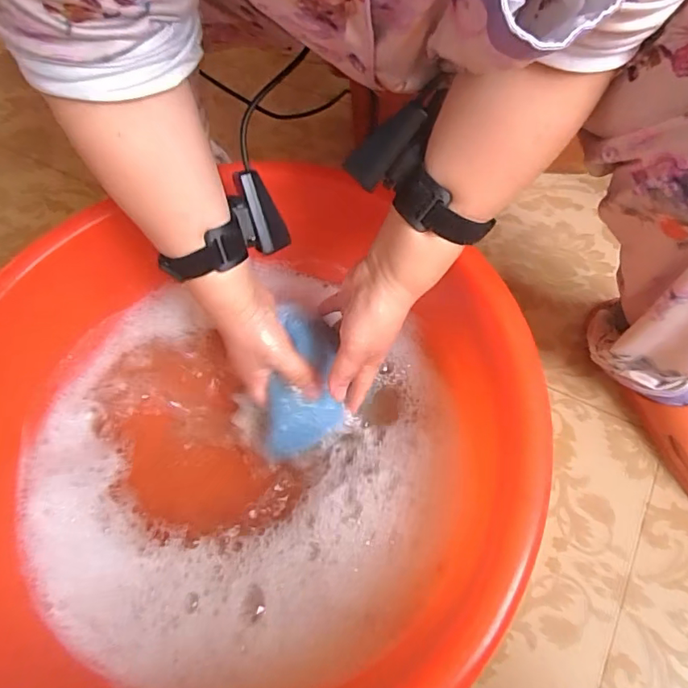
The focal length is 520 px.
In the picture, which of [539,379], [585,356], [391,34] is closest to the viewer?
[391,34]

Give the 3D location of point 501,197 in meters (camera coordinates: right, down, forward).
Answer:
(0.101, -0.094, 0.321)

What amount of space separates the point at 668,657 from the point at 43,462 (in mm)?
563

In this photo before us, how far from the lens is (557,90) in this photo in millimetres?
268

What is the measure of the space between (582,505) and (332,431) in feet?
0.802

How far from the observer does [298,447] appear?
47.7cm

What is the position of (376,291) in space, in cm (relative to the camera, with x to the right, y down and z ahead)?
(2.6, -4.1, 38.9)

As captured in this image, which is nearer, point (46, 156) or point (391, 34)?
point (391, 34)

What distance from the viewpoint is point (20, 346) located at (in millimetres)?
489

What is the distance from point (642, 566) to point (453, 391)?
8.89 inches

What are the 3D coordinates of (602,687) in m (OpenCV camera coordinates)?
(0.210, 0.275, 0.430)

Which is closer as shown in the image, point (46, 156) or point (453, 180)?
point (453, 180)

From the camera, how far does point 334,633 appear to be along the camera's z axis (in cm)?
40.8

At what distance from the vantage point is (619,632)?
0.446 metres

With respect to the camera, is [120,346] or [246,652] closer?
[246,652]

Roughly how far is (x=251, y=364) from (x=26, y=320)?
0.214 metres

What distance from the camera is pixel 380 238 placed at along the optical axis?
389 millimetres

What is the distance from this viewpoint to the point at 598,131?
1.012 ft

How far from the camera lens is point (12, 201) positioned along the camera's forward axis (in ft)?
2.376

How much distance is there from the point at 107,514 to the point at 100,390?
127 millimetres

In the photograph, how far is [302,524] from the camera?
45.3cm

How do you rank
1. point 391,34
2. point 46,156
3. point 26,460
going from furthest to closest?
point 46,156 > point 26,460 > point 391,34

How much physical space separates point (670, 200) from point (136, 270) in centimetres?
47.2
